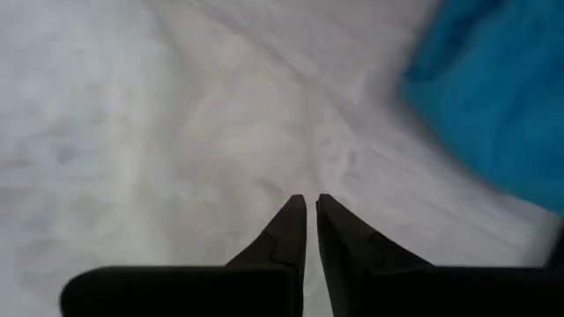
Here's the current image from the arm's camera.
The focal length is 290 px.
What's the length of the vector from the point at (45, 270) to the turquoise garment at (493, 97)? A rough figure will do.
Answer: They're about 25 centimeters apart.
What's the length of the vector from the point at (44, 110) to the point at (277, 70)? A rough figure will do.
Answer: They're about 12 centimeters apart.
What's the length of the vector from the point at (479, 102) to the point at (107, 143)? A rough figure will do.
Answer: They're about 20 centimeters apart.
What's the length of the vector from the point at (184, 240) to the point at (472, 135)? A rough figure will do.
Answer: They're about 17 centimeters apart.
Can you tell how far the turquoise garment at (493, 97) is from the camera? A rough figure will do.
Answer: Depth: 16 centimeters.
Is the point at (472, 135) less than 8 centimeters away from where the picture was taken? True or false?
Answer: False.
